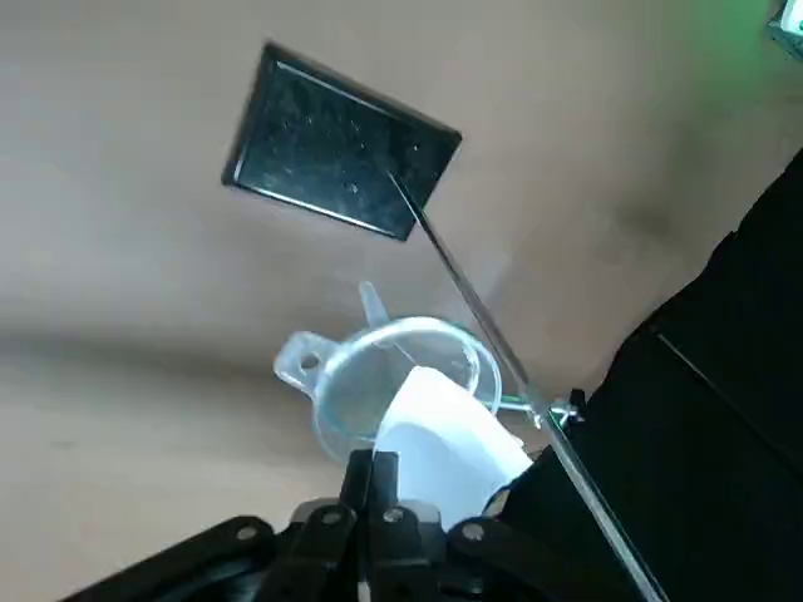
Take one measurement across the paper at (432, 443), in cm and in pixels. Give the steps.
True size ≈ 5.0 cm
Edges: (392, 403), (488, 499)
Size in the image = √((488 − 392)² + (499 − 403)²) = 136 px
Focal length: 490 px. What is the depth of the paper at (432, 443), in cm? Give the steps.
Depth = focal length × true size / size in the image = 490 × 5.0 / 136 = 18.0 cm
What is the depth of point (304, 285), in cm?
56.6
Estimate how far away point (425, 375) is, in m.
0.176
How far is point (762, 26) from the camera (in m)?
0.533
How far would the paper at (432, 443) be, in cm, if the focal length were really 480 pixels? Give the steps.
Depth = focal length × true size / size in the image = 480 × 5.0 / 136 = 17.6 cm
